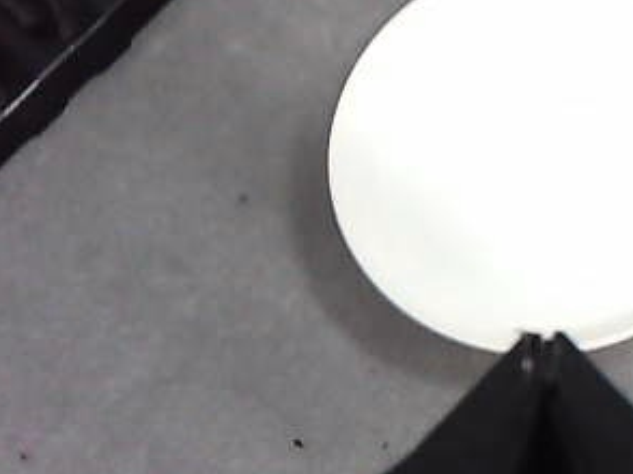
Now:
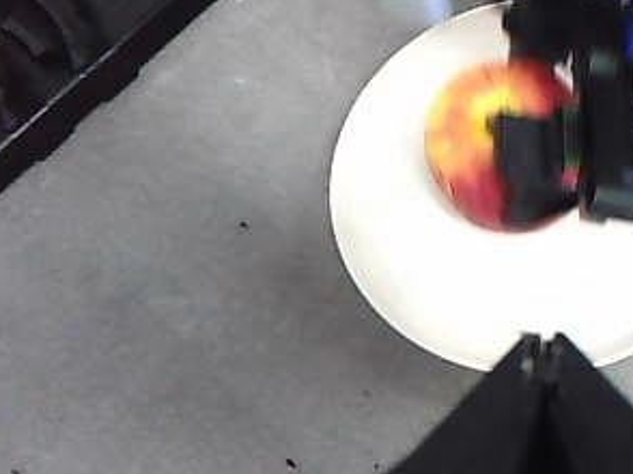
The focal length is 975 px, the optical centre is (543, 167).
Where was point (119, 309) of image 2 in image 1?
[120, 289]
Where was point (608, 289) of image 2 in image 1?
[619, 261]
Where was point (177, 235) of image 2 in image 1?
[176, 212]
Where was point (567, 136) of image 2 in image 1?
moved
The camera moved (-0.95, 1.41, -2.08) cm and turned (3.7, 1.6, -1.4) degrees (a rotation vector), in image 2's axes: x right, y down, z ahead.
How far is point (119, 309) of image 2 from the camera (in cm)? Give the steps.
Same point in image 1: (120, 289)
Lens distortion: small
Without the rotation = (120, 289) rotated by (-3.7, -1.6, 1.4) degrees = (79, 345)
Shift in x = 79 − 119 = -40 px
Pixels from centre = 79 − 543 = -464 px
Depth = (focal length × move right − pixels from centre × move ahead) ÷ shift = (975 × (-0.95) − (-464) × (-2.08)) ÷ (-40) = (-926.25 − 965.12) ÷ (-40) = -1891.37 ÷ (-40) = 47.3 cm
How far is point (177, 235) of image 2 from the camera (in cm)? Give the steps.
Same point in image 1: (176, 212)
Lens distortion: small
Without the rotation = (176, 212) rotated by (-3.7, -1.6, 1.4) degrees = (141, 267)
Shift in x = 141 − 177 = -36 px
Pixels from centre = 141 − 543 = -402 px
Depth = (focal length × move right − pixels from centre × move ahead) ÷ shift = (975 × (-0.95) − (-402) × (-2.08)) ÷ (-36) = (-926.25 − 836.16) ÷ (-36) = -1762.41 ÷ (-36) = 49.0 cm
